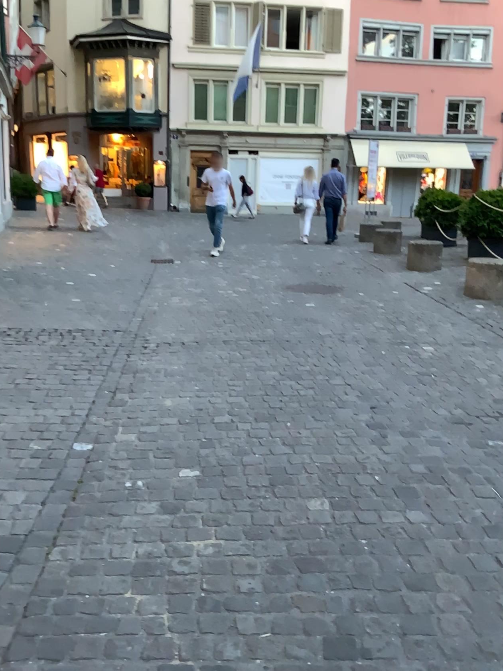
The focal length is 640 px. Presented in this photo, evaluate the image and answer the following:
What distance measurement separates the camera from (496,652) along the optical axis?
5.92 feet

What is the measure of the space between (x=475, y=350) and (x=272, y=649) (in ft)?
12.2

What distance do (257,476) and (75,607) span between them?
3.43 ft

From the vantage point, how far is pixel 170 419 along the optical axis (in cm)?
344

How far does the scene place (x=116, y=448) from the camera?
3066 millimetres

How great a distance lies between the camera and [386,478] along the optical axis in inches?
110

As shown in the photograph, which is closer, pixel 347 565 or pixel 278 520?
pixel 347 565

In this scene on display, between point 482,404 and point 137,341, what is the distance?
252 centimetres

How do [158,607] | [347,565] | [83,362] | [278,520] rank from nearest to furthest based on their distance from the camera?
[158,607] < [347,565] < [278,520] < [83,362]

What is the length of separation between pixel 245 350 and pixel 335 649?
3.07 m

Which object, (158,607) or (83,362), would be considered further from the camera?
(83,362)

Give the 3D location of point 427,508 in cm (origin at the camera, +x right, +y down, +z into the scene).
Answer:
(69, 68, 256)

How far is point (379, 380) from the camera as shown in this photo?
4.17 meters

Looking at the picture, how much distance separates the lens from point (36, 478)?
2739mm

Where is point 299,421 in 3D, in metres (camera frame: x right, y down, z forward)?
(0.25, 0.46, 3.42)

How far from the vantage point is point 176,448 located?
3078 millimetres

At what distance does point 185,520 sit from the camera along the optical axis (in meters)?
2.43

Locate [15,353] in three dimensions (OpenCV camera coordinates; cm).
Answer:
(-168, 13, 450)

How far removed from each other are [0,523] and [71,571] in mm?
445

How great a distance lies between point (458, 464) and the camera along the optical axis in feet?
9.75

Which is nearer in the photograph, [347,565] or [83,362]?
[347,565]

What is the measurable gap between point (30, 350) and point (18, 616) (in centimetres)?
291

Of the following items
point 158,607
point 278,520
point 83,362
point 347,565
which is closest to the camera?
point 158,607
